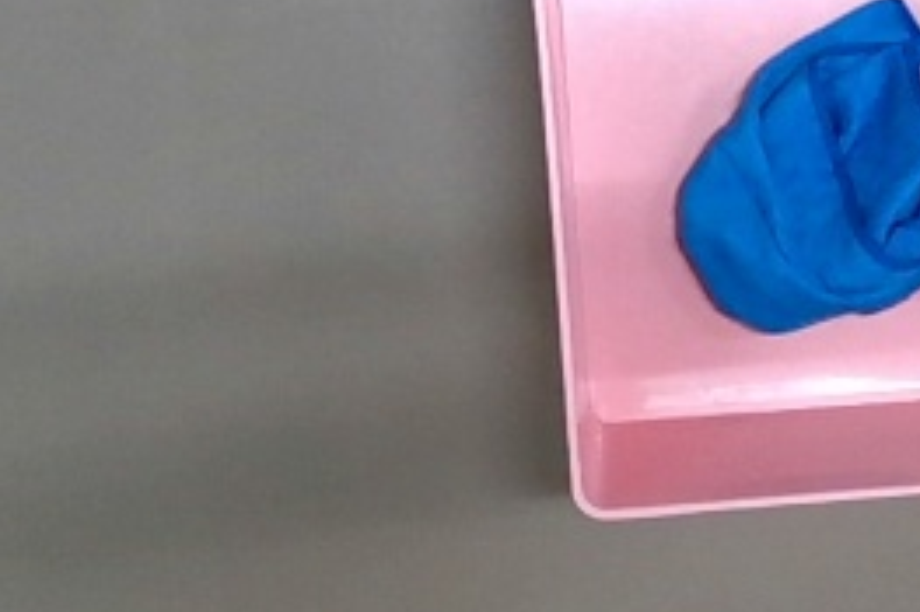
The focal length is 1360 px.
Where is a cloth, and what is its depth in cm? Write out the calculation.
Pixel: (830, 201)
Edge pixels: (818, 34), (917, 288)
Span in the image = √((917 − 818)² + (288 − 34)²) = 273 px
Actual span ≈ 12.4 cm
Distance from the camera = focal length × actual span ÷ span in the image = 1360 × 12.4 ÷ 273 = 61.8 cm
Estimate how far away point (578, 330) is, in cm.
65.0
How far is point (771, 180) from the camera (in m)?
0.61
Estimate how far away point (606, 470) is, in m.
0.60
